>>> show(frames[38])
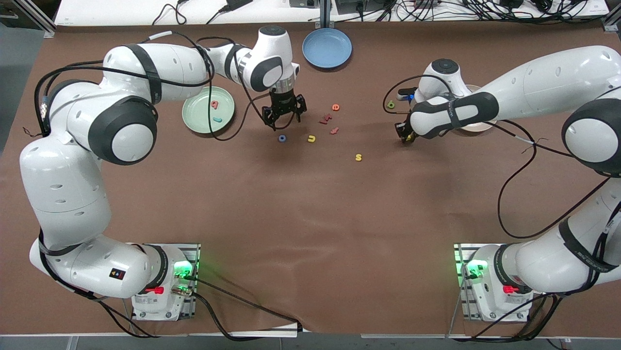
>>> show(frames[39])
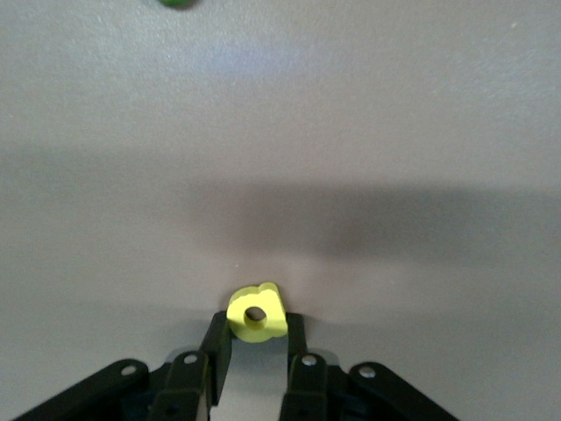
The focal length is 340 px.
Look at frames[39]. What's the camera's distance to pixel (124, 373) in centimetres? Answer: 10.8
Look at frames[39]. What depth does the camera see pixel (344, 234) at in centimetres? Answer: 14.6
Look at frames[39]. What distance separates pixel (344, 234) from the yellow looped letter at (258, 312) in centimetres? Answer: 5.4
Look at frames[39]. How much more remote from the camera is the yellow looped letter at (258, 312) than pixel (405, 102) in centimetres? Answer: 2.4
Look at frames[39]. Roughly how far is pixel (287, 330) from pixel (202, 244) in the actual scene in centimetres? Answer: 5.4
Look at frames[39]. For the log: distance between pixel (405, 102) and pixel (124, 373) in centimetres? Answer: 13.9
